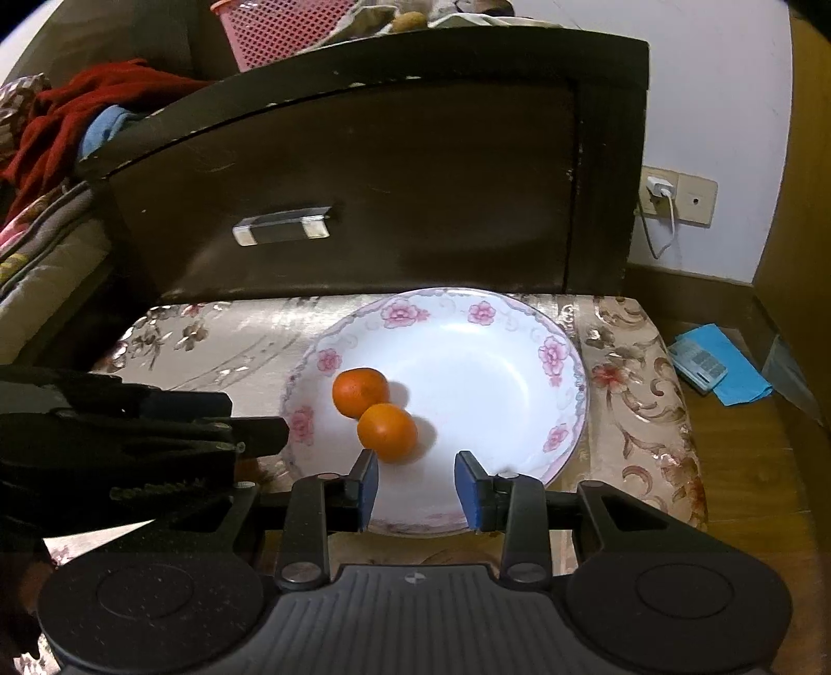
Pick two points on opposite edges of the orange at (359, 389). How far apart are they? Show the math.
True span ≈ 3.5 cm
Edge pixels: (334, 405), (383, 375)
Span in the image = √((383 − 334)² + (405 − 375)²) = 57 px
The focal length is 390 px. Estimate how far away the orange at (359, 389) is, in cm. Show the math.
Depth = focal length × true span / span in the image = 390 × 3.5 / 57 = 23.9 cm
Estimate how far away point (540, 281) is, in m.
0.288
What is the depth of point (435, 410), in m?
0.239
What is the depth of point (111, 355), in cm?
35.2
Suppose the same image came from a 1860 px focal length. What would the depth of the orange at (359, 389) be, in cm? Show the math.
Depth = focal length × true span / span in the image = 1860 × 3.5 / 57 = 114.2 cm
